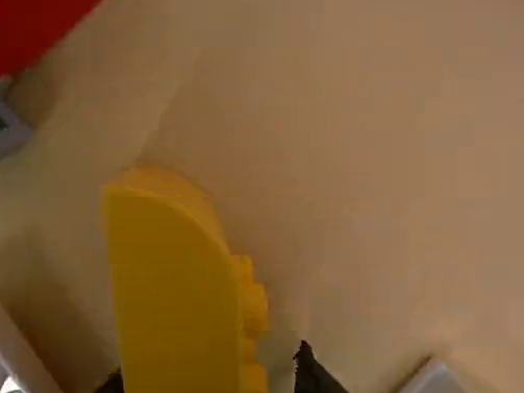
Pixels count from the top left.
Imagine wiping the image blank with a sideways stroke beginning at the left border. Does the white block @ (27, 357) vanish ahead of the centre point?
yes
With x increasing rightward in the image, would sorting the list [the yellow block @ (171, 323), the white block @ (27, 357)] by ascending x leave it unchanged?
no
